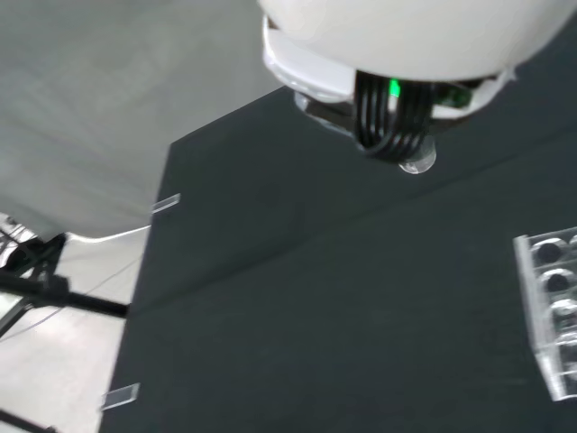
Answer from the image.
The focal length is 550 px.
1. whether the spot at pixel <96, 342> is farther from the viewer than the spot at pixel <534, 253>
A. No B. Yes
B
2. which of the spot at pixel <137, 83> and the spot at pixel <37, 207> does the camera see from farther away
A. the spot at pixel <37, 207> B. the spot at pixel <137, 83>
A
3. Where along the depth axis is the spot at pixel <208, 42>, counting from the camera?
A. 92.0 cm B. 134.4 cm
A
